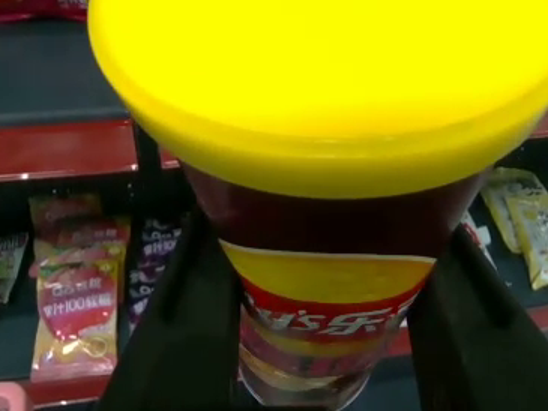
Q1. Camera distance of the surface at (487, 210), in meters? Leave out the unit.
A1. 0.876

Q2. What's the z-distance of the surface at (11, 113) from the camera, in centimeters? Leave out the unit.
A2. 36.7

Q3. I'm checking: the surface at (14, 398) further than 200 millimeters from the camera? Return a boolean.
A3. True

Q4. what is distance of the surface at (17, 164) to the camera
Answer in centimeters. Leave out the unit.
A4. 37.0

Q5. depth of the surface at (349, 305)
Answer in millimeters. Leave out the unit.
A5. 77

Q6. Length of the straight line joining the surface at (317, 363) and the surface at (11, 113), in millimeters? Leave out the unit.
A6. 353

